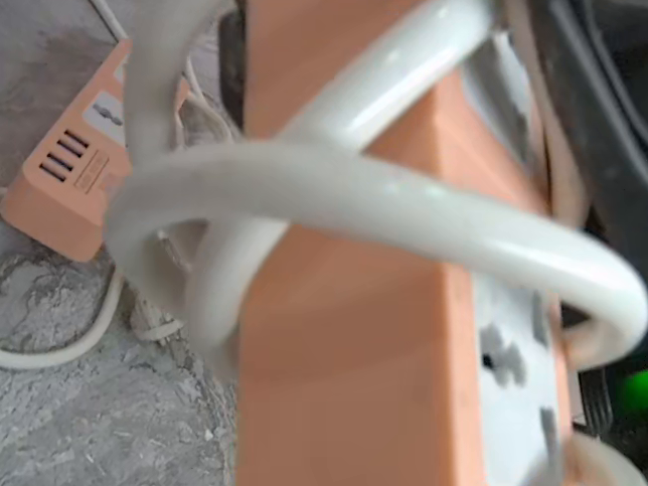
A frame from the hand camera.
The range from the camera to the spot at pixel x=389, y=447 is 2.9 inches.
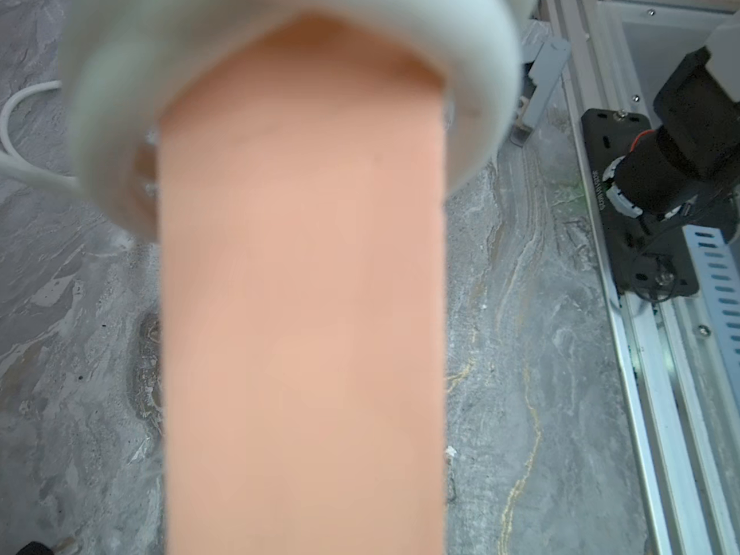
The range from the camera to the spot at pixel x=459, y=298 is 14.0 inches.
